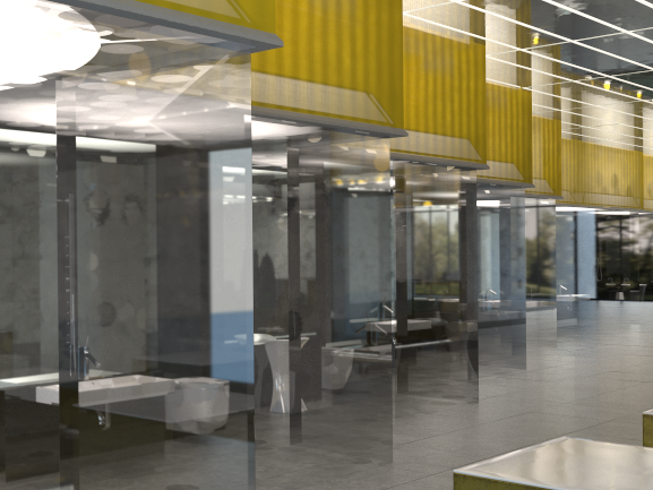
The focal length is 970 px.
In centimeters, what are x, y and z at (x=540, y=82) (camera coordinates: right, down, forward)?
(420, -326, 2027)

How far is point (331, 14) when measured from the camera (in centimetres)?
1059

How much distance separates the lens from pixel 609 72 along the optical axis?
19.5 m

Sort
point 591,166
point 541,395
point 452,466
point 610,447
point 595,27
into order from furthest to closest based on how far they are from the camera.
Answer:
point 591,166 > point 541,395 > point 595,27 > point 452,466 > point 610,447

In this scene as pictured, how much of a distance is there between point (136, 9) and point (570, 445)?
4104mm

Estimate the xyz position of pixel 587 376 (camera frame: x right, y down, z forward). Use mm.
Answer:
(5108, 2630, 20280)

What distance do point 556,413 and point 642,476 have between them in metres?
9.74

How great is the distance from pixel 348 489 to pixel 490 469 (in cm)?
441

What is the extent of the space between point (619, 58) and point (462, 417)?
24.1ft

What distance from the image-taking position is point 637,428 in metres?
14.3

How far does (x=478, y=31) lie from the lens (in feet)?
50.7

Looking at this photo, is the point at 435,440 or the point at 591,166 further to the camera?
the point at 591,166

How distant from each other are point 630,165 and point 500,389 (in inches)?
715

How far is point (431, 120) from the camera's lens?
15194 mm

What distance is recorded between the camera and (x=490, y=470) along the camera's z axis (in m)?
6.04

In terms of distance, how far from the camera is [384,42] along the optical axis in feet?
37.4

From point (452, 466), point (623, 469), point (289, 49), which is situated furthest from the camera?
point (452, 466)

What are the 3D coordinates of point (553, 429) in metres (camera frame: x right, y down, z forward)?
(3.10, 2.58, 14.08)

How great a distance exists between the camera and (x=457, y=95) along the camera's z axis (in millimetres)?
15822

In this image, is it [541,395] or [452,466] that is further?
[541,395]

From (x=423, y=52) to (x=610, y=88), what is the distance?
774 cm

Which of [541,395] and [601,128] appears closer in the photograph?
[541,395]

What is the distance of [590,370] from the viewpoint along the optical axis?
21.2 metres
